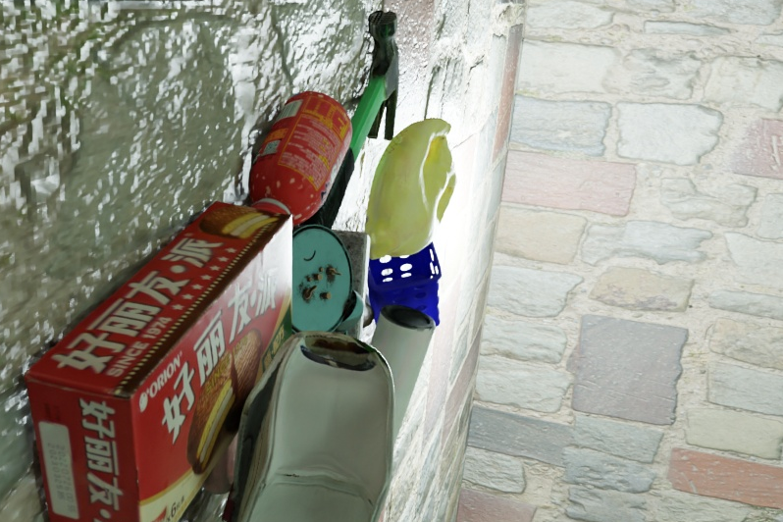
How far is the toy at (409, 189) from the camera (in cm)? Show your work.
Edge pixels: (425, 119), (397, 257)
Actual size ~ 15.0 cm
Size in pixels = sqrt((425 - 397)**2 + (257 - 119)**2) = 141 px
Focal length ~ 900 px
Distance from the camera = focal length * actual size / size in pixels = 900 * 15.0 / 141 = 95.7 cm
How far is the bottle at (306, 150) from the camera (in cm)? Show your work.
Edge pixels: (327, 95), (278, 208)
Actual size ~ 9.3 cm
Size in pixels = sqrt((327 - 278)**2 + (208 - 95)**2) = 123 px
Distance from the camera = focal length * actual size / size in pixels = 900 * 9.3 / 123 = 68.0 cm
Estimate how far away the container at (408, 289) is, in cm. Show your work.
Edge pixels: (430, 242), (430, 318)
Actual size ~ 9.1 cm
Size in pixels = 318 - 242 = 76 px
Distance from the camera = focal length * actual size / size in pixels = 900 * 9.1 / 76 = 107.8 cm
